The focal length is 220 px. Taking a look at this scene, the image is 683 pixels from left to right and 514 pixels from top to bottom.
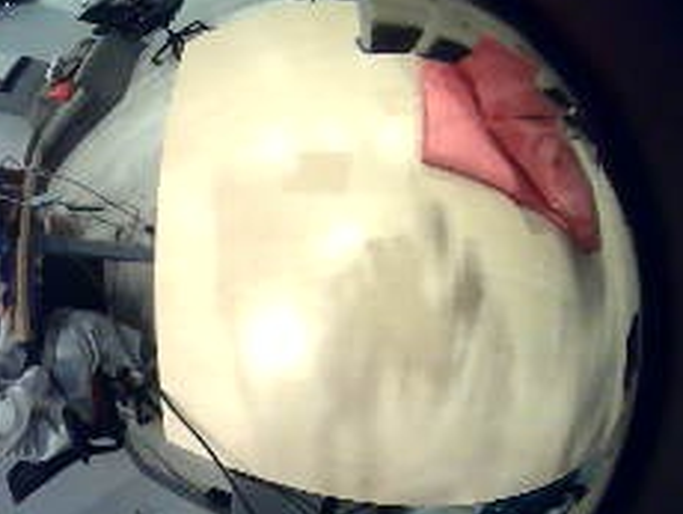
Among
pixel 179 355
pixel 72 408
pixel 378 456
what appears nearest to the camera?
pixel 378 456

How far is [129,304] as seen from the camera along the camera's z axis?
3.247 ft

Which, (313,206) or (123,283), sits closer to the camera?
(313,206)

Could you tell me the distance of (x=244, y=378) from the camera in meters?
0.195

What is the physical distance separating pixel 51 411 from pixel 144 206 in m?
1.342

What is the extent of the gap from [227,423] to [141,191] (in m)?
1.677

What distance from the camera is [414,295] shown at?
8.05 inches

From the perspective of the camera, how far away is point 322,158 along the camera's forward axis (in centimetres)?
23.1

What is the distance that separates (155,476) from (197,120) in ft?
7.179

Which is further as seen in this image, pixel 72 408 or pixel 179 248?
pixel 72 408

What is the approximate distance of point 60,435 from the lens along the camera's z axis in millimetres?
160

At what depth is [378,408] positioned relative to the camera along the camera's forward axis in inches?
7.36

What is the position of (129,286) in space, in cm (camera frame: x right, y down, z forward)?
(-136.6, 11.3, 101.3)

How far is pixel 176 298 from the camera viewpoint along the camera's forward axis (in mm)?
214

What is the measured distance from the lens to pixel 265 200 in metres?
0.227

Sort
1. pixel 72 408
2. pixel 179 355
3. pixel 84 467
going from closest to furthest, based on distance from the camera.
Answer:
pixel 179 355
pixel 72 408
pixel 84 467

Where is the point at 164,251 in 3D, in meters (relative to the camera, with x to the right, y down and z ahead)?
(-0.217, -0.021, 0.226)

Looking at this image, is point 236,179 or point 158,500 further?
point 158,500

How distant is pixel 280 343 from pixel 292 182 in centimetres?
16.2

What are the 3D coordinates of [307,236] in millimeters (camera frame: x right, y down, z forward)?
(-31, -20, 218)

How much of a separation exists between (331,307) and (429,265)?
0.095 m

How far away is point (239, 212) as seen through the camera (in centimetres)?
22.7

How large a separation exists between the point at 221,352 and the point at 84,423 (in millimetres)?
896
